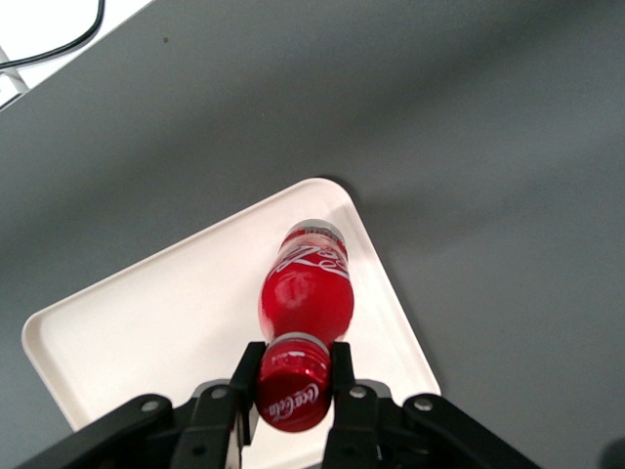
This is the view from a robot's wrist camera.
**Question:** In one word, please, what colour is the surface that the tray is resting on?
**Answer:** Grey

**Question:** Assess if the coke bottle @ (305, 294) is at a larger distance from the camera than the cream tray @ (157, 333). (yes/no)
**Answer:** no

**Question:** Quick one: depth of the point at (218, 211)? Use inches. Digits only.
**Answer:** 13.8

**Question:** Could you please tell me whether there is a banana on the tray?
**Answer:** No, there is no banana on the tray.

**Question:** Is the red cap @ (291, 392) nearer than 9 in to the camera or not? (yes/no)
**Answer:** yes

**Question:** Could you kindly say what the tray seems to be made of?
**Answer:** The tray seems to be made of plastic.

